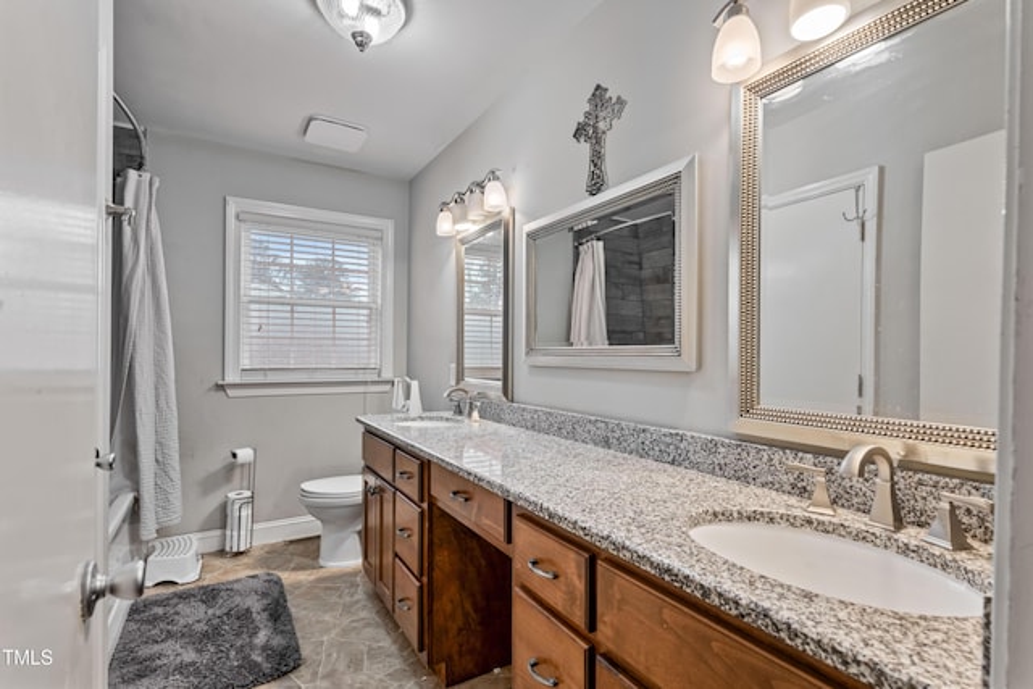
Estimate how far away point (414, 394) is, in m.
3.02
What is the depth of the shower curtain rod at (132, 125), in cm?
243.2
